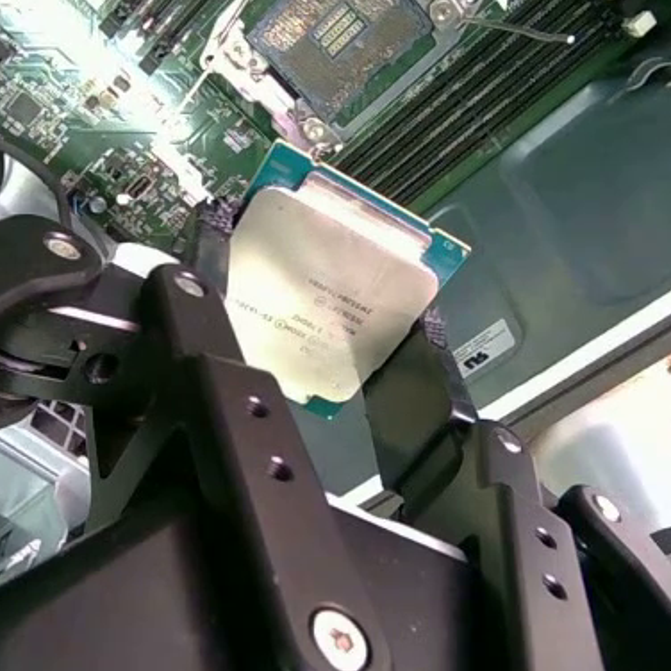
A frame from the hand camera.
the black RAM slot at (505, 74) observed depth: 0.299 meters
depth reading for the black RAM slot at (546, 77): 0.299 meters
